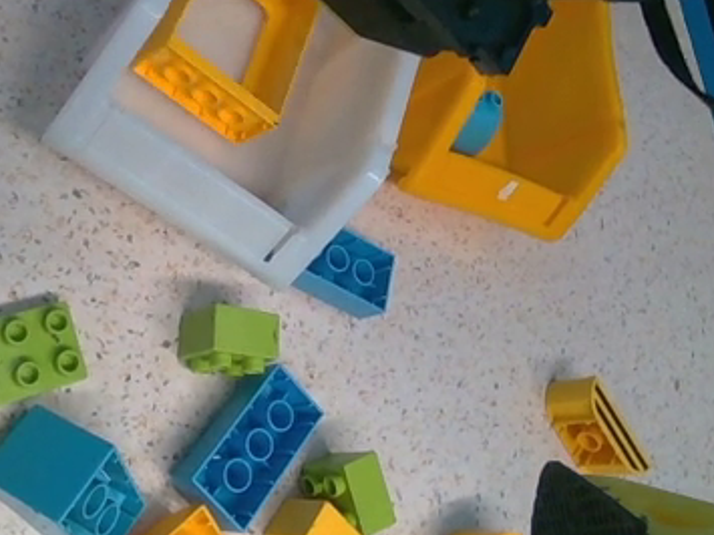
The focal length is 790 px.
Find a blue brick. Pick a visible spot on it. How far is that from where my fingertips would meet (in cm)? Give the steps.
Where the fingertips would meet: pixel (259, 513), depth ≈ 9.3 cm
Blue brick: pixel (242, 453), depth ≈ 31.7 cm
Forward = object depth − fingertip depth = 31.7 − 9.3 = 22.4 cm
Right of the fingertips ≈ -0.4 cm
Down from the fingertips ≈ 5.8 cm
Straight-line distance = √(forward² + right² + down²) = √(22.4² + (-0.4)² + 5.8²) = 23.1 cm
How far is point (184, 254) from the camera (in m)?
0.351
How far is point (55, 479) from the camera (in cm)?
26.5
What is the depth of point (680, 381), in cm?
53.4
